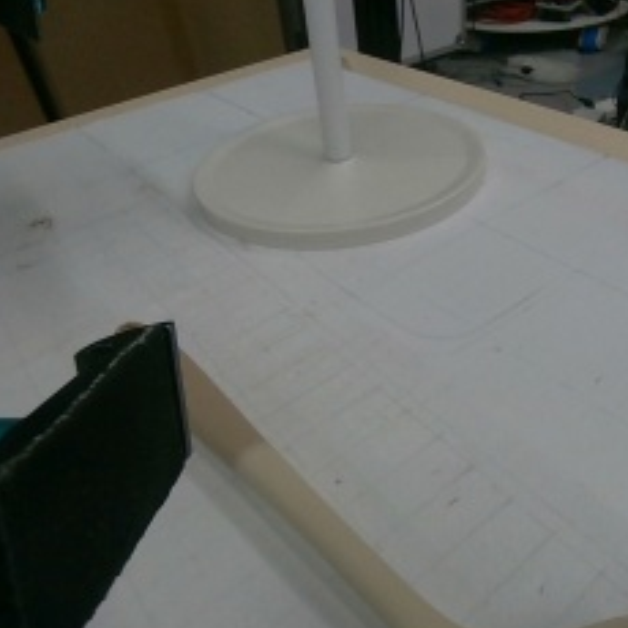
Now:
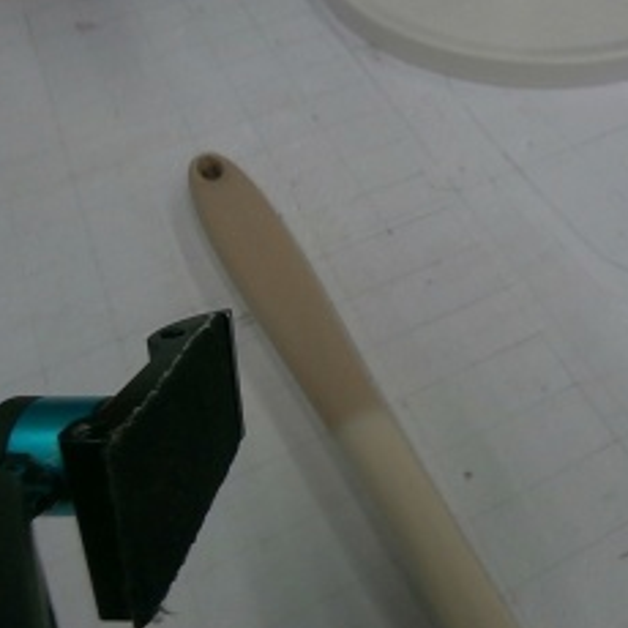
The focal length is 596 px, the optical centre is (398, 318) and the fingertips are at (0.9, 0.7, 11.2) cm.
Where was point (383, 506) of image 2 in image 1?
[278, 510]
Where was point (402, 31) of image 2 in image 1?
[260, 227]
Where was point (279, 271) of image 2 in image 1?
[187, 383]
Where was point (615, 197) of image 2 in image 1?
[420, 298]
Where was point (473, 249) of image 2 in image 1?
[326, 347]
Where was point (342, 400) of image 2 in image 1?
[237, 443]
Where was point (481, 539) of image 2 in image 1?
[352, 517]
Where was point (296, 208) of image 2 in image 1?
[197, 349]
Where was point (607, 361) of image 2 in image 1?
[425, 393]
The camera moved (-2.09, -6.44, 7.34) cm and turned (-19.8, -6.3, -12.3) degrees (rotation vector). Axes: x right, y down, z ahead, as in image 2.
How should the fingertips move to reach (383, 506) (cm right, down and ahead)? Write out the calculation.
Same point in image 1: (278, 510)
Lens distortion: small
Without the rotation = (278, 510) rotated by (19.8, 6.3, 12.3) degrees = (334, 277)
Disparity in y = 277 − 506 = -229 px
Pixels from centre = 277 − 318 = -41 px
Depth = (focal length × move down − pixels from centre × move ahead) ÷ disparity = (596 × (-6.44) − (-41) × 7.34) ÷ (-229) = (-3838.24 − (-300.94)) ÷ (-229) = -3537.3 ÷ (-229) = 15.4 cm
Right of the camera = (x − centre x) × depth ÷ focal length = (383 − 398) × 15.4 ÷ 596 = -0.4 cm
Down from the camera = (y − centre y) × depth ÷ focal length = (506 − 318) × 15.4 ÷ 596 = 4.9 cm
Offset = (right, down, depth) − fingertips = (-0.4, 4.9, 15.4) − (0.9, 0.7, 11.2) = (-1.3, 4.2, 4.2) cm
Would closing now pinch that exact spot? no
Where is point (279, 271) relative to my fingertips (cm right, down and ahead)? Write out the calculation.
Same point in image 1: (187, 383)
Lens distortion: small
Without the rotation = (187, 383) rotated by (19.8, 6.3, 12.3) degrees = (266, 136)
Disparity in y = 136 − 271 = -135 px
Pixels from centre = 136 − 318 = -182 px
Depth = (focal length × move down − pixels from centre × move ahead) ÷ disparity = (596 × (-6.44) − (-182) × 7.34) ÷ (-135) = (-3838.24 − (-1335.88)) ÷ (-135) = -2502.36 ÷ (-135) = 18.5 cm
Right of the camera = (x − centre x) × depth ÷ focal length = (279 − 398) × 18.5 ÷ 596 = -3.7 cm
Down from the camera = (y − centre y) × depth ÷ focal length = (271 − 318) × 18.5 ÷ 596 = -1.5 cm
Offset = (right, down, depth) − fingertips = (-3.7, -1.5, 18.5) − (0.9, 0.7, 11.2) = (-4.6, -2.2, 7.3) cm
Would closing now pinch that exact spot? no
